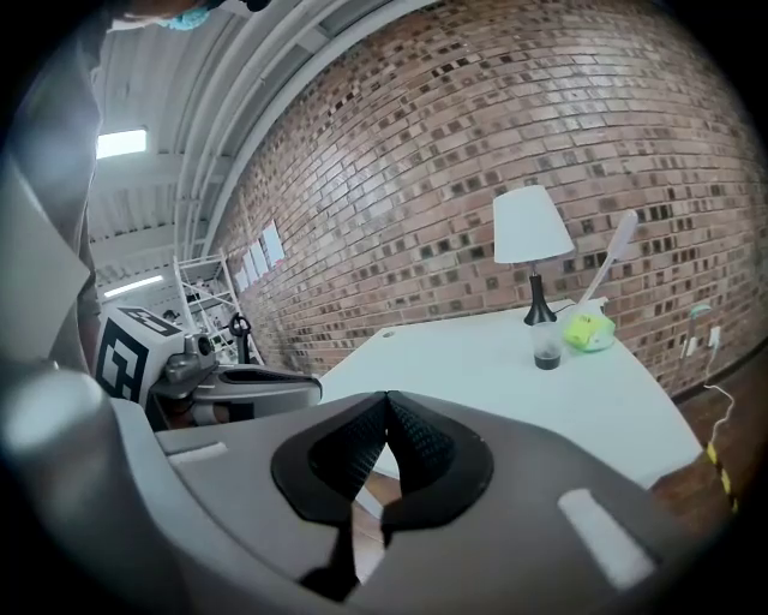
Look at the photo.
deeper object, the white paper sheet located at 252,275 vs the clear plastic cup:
The white paper sheet.
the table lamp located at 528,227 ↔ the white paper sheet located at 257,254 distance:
175.9 cm.
